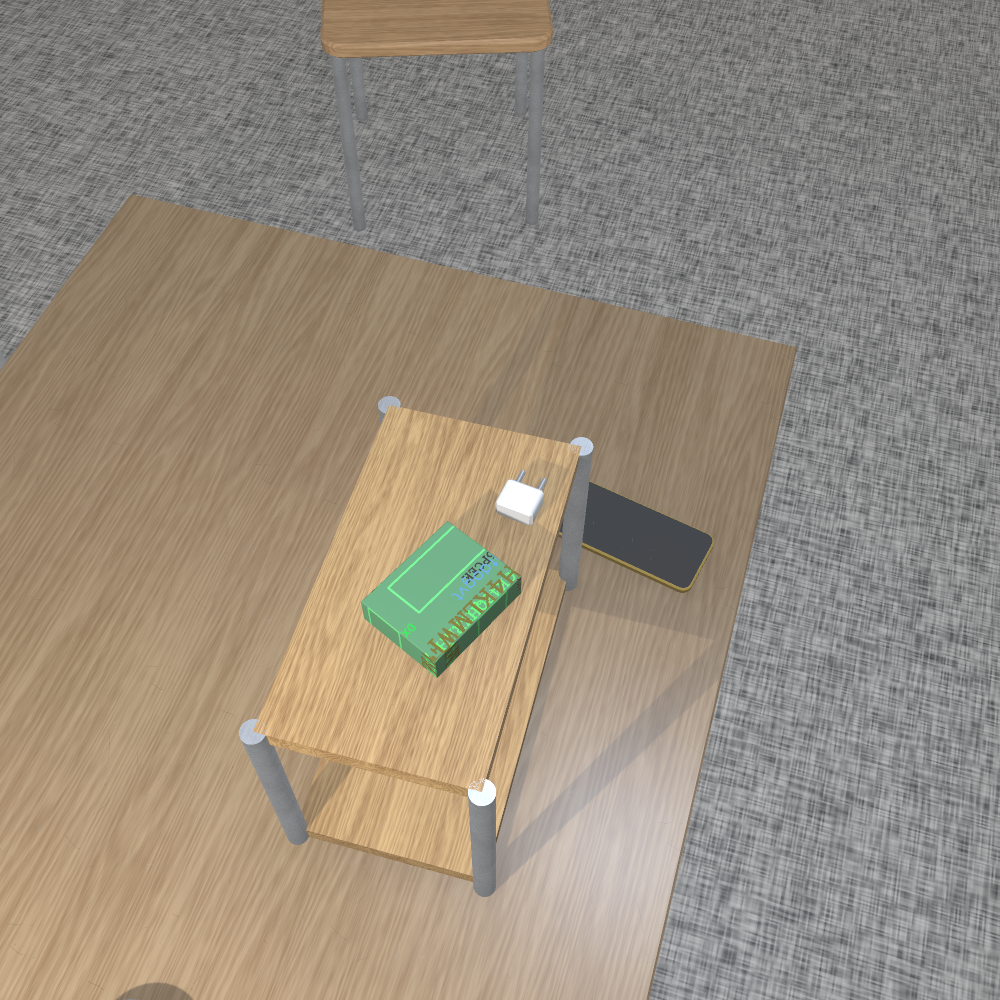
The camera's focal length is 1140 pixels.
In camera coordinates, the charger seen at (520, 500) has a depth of 35.7 inches.
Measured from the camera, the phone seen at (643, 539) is 46.0 inches away.
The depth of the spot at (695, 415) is 50.0 inches.
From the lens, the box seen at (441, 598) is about 33.3 inches away.
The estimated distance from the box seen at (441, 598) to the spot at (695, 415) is 20.7 inches.
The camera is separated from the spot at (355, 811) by 39.3 inches.
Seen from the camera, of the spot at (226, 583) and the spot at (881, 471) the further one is the spot at (881, 471).
